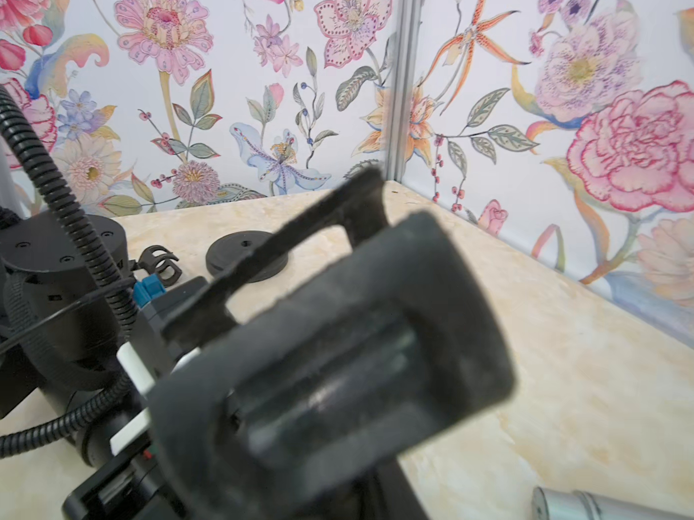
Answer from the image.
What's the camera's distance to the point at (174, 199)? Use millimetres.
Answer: 634 mm.
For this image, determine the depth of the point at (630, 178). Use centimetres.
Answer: 42.3 cm.
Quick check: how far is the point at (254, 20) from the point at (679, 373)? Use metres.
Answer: 0.710 m.
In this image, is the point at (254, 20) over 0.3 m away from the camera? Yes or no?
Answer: Yes.
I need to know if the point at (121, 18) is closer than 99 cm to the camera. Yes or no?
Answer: Yes.
